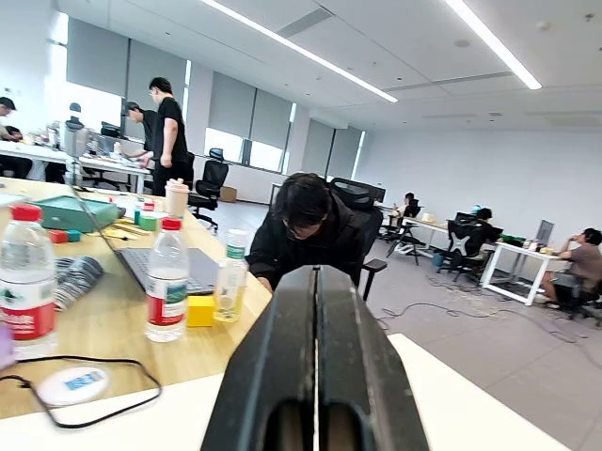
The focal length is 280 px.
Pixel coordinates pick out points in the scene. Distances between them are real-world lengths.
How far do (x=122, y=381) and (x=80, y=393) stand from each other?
0.166ft

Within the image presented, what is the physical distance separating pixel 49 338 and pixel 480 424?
0.69m

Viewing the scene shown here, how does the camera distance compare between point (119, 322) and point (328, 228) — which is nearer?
point (119, 322)

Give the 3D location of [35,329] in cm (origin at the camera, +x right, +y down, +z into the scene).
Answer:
(-39.8, 11.7, 40.8)

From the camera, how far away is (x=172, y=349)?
0.51 metres

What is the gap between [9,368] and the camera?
39.0cm

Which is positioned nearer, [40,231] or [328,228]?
[40,231]

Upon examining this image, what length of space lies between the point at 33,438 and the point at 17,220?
0.27m

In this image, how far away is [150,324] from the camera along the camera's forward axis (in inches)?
20.20

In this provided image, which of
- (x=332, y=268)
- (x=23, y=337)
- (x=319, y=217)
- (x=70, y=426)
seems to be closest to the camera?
(x=332, y=268)

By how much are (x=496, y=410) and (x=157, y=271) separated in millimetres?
644

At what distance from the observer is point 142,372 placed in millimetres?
441

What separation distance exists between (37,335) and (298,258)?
88.1 cm

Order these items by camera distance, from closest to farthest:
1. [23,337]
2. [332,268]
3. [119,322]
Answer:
[332,268] < [23,337] < [119,322]

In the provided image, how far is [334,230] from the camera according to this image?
1.17 meters

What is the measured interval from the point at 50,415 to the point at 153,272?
22.9cm

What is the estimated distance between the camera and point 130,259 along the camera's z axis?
807mm

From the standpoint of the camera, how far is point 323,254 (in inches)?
46.84

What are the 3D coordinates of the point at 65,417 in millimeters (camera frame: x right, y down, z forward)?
(-290, 199, 332)

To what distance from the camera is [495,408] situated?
513 millimetres

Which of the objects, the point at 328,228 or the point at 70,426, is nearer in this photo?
the point at 70,426

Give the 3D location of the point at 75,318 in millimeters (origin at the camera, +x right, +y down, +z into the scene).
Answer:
(-439, 132, 533)

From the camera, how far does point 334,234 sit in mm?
1168
